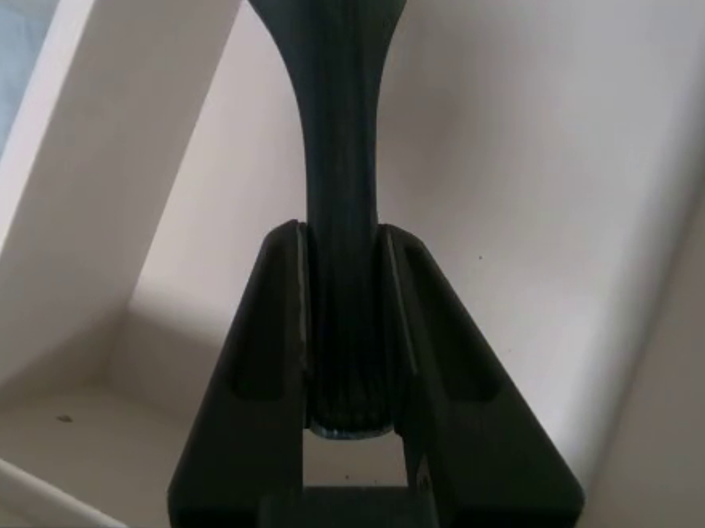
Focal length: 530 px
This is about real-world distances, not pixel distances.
> What is the Euclidean distance between pixel (393, 148) and pixel (624, 485)? Roughly is fine. Say it as you would aloud.
Twenty-five centimetres
> What is the Euclidean distance between pixel (616, 322) and pixel (519, 56)? Roughly is fine. Say it as you would aloud.
Nineteen centimetres
> What is the Euclidean distance between pixel (510, 316) and pixel (683, 151)? Roughly is fine. Say it as you would aloud.
Fifteen centimetres
> What's the camera's distance to pixel (673, 296)? Roughly is fine. Say it as you would aloud.
Thirty-two centimetres
> I'm checking: pixel (616, 322) further than 60 centimetres from the camera?
No
> Are the camera and pixel (624, 485) less than 47 centimetres apart?
Yes
